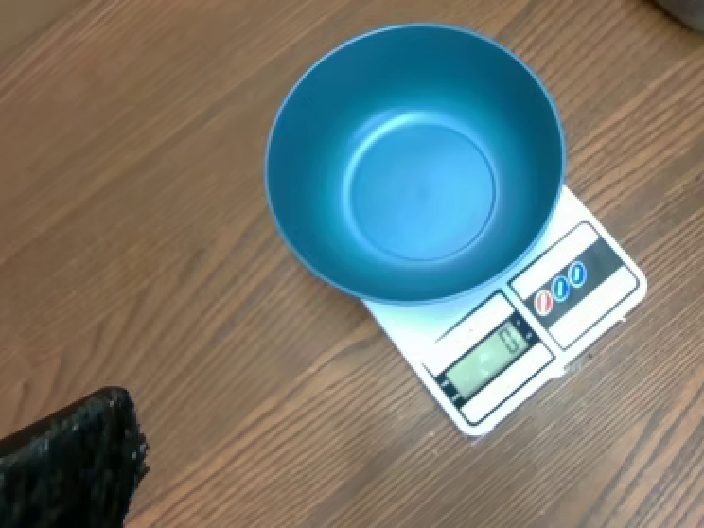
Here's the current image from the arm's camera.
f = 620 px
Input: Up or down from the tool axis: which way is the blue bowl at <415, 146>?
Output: In the gripper's own frame, the vertical direction toward the blue bowl at <415, 146> is down.
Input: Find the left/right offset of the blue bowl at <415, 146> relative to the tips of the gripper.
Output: That's 1.8 cm to the left.
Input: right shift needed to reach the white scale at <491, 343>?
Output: Yep.
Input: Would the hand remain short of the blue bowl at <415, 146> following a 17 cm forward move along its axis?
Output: Yep.
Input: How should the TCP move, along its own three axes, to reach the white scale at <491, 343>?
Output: It's 3.1 cm to the right, 17.5 cm down and 23.8 cm forward.
